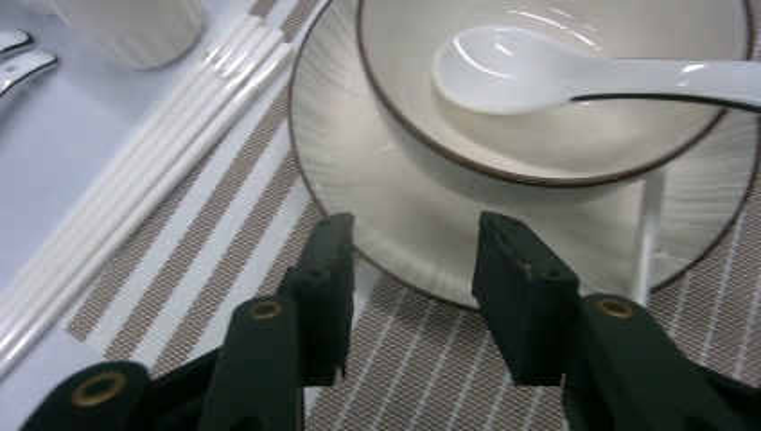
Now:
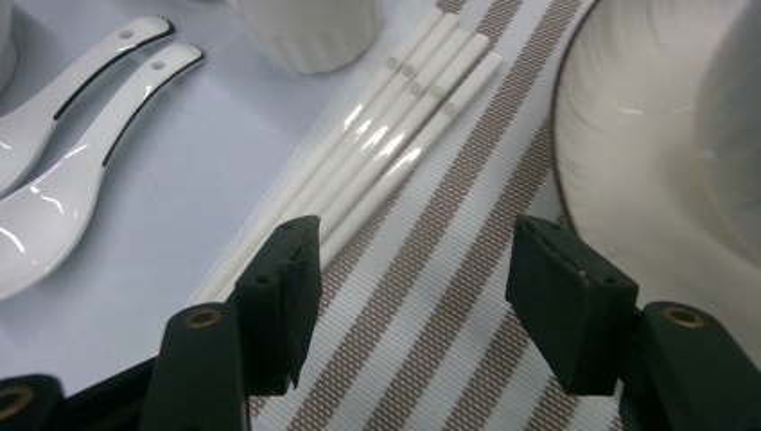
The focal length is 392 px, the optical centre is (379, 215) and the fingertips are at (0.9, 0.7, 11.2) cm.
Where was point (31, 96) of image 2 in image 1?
out of view
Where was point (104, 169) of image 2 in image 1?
out of view
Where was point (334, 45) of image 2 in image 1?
[152, 44]
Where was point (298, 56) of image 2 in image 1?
[125, 54]
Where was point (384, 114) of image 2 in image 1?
[197, 96]
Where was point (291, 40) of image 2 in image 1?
[112, 40]
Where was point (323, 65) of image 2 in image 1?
[151, 61]
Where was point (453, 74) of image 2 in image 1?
[252, 61]
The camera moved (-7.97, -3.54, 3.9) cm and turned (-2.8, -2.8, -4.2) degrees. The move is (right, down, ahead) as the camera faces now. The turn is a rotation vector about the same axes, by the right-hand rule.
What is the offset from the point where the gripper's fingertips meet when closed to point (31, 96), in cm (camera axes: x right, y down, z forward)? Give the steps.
In image 1: out of view, so can't triangulate
Depth ≈ 18.8 cm
Right of the camera ≈ -16.9 cm
Down from the camera ≈ -5.8 cm
Offset = (right, down, depth) − fingertips = (-16.9, -5.8, 18.8) − (0.9, 0.7, 11.2) = (-17.8, -6.5, 7.6) cm
Would closing now pinch that exact spot? no
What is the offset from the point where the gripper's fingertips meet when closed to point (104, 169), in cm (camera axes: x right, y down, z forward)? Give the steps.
In image 1: out of view, so can't triangulate
Depth ≈ 16.1 cm
Right of the camera = (x − centre x) × depth / focal length = (104 − 379) × 16.1 / 392 = -11.3 cm
Down from the camera = (y − centre y) × depth / focal length = (169 − 215) × 16.1 / 392 = -1.9 cm
Offset = (right, down, depth) − fingertips = (-11.3, -1.9, 16.1) − (0.9, 0.7, 11.2) = (-12.2, -2.6, 4.9) cm
Would closing now pinch that exact spot? no
